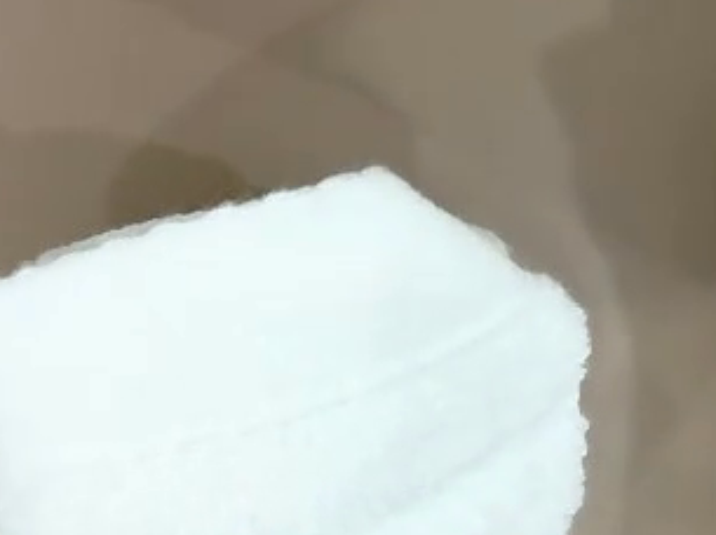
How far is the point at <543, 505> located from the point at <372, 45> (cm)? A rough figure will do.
10cm or so.
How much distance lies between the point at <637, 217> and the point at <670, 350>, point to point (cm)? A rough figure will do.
I get 3cm.
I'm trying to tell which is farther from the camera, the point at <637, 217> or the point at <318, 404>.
The point at <637, 217> is more distant.
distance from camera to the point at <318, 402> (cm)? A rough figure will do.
That's 8cm.
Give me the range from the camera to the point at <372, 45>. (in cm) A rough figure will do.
16cm.
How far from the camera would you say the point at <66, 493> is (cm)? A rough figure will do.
Looks like 8cm.
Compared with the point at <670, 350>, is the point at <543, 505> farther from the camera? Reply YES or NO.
NO
